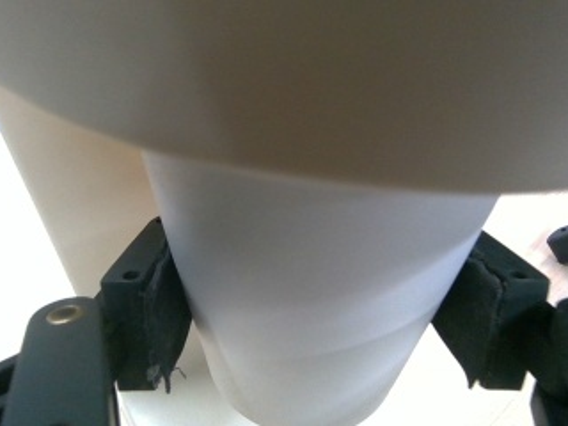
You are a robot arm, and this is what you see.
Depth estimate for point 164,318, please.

7.5 centimeters.

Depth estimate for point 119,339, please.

7.0 centimeters.

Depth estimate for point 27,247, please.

25.6 centimeters.

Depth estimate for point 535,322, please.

7.1 centimeters.

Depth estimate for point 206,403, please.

17.8 centimeters.

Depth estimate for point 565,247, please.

25.2 centimeters.

